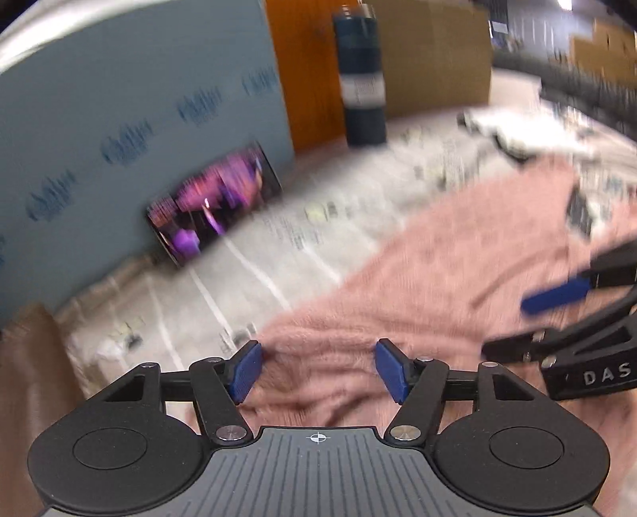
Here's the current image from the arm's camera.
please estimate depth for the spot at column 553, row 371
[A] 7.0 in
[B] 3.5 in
[B]
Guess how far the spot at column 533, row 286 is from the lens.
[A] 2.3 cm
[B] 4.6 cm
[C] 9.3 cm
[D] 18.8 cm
[D]
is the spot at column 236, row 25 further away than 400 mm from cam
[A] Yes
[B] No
[B]
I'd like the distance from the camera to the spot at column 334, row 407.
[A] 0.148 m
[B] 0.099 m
[A]
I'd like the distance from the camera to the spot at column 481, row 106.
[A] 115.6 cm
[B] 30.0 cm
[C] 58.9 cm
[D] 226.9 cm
[C]
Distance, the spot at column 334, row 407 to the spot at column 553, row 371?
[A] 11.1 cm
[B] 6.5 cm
[A]
